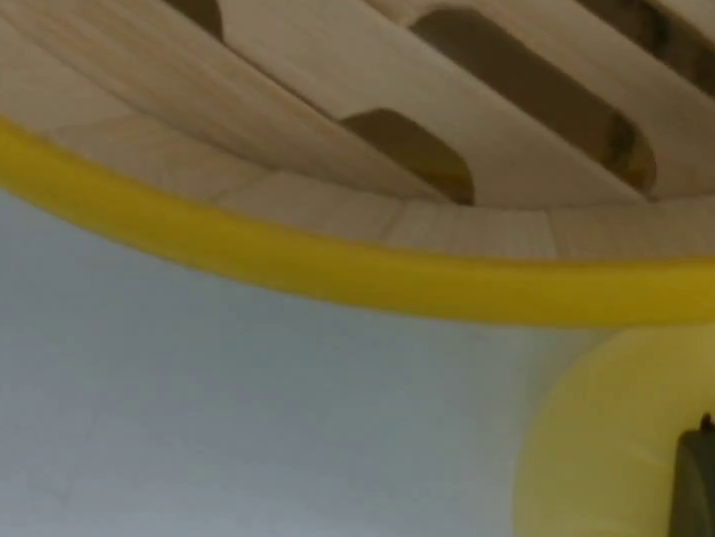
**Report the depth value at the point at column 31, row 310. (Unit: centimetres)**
16.2 centimetres

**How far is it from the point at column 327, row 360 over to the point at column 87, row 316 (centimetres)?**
4.2 centimetres

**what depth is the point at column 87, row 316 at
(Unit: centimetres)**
16.0 centimetres

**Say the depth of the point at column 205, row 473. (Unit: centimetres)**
16.2 centimetres

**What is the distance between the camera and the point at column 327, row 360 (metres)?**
0.154 metres

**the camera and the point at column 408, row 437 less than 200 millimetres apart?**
yes

